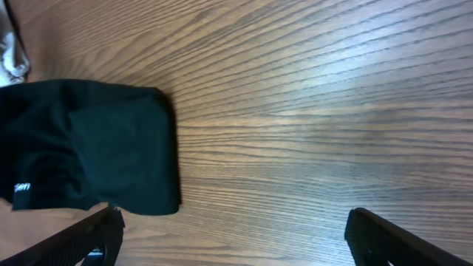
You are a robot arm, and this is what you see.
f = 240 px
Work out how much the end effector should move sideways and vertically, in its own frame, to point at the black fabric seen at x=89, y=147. 205 mm left, 88 mm down
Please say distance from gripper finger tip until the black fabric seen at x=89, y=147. approximately 315 mm
